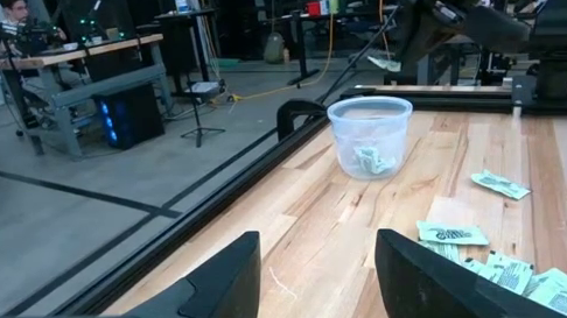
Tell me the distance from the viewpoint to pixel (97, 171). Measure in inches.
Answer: 110.6 inches from the camera.
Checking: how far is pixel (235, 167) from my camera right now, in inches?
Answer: Somewhere near 101.6 inches.
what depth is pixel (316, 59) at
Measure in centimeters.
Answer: It's about 500.3 centimeters away.
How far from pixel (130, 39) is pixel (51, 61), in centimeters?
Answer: They're about 60.7 centimeters apart.
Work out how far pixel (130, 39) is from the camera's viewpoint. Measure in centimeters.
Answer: Close to 299.8 centimeters.
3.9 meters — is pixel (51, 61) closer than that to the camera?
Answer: yes
